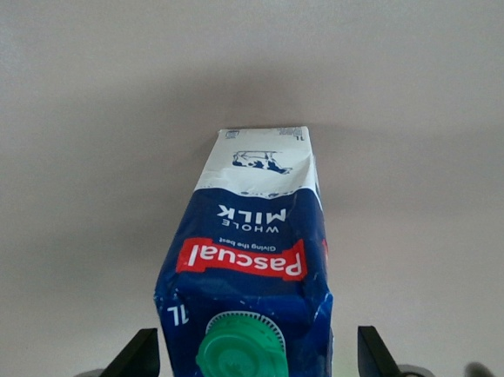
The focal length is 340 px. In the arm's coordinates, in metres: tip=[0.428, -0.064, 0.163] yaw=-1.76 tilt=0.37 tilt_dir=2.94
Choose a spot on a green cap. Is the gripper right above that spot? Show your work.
Green cap: at (240, 360)
Going straight down, the gripper lands at: (258, 332)
Offset right in the image ≈ -0.003 m
Offset up in the image ≈ 0.026 m (measured parallel to the ground, though from here the point appears below the landing spot)
Image right, in the arm's axes = (cos(yaw), sin(yaw)) = (cos(-1.76), sin(-1.76)) = (-0.188, -0.982)
Image up, in the arm's axes = (-sin(yaw), cos(yaw)) = (0.982, -0.188)
Move = offset right × image right + offset up × image up = -0.003 × (-0.188, -0.982) + 0.026 × (0.982, -0.188) = (0.026, -0.002) m
Target = tip + move = (0.428, -0.064) + (0.026, -0.002) = (0.454, -0.066) m
Length of the move = √(0.026² + (-0.002)²) = 0.026 m
Lined up (within 0.02 m)? 0.026 ≥ 0.02, so no
